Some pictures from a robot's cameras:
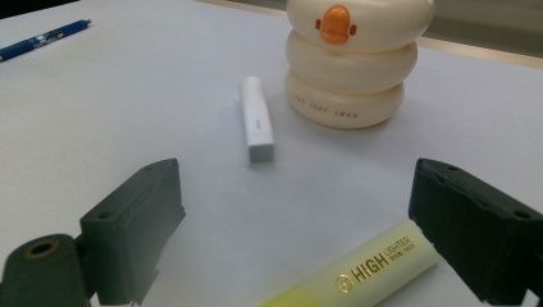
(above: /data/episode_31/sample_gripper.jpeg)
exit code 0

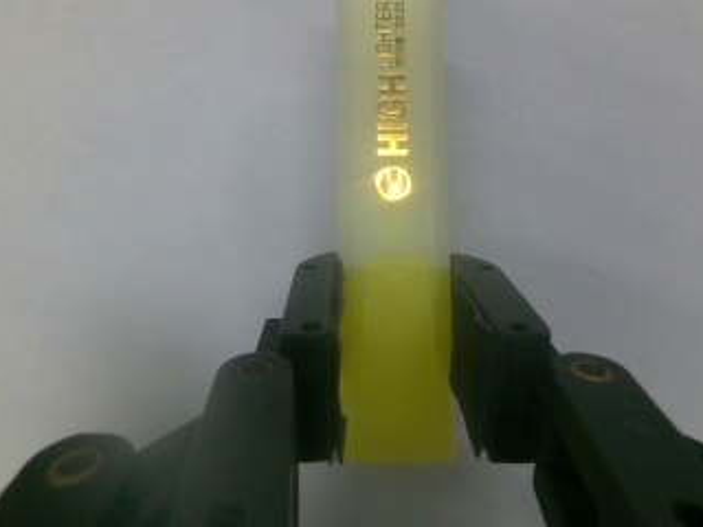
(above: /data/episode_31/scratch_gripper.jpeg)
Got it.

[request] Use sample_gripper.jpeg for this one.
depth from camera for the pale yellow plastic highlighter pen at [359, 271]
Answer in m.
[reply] 0.130 m.
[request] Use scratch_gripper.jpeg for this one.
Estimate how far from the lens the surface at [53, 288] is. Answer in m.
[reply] 0.130 m.
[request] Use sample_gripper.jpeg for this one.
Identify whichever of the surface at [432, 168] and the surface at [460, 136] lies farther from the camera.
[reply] The surface at [460, 136].
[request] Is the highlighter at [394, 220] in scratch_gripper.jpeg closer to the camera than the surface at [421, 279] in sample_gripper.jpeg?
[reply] Yes.
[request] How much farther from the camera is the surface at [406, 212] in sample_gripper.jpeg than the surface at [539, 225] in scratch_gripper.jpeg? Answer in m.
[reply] 0.036 m.
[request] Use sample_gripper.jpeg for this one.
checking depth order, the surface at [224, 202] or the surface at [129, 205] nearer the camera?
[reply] The surface at [129, 205].
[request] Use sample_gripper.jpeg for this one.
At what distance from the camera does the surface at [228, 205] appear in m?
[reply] 0.174 m.
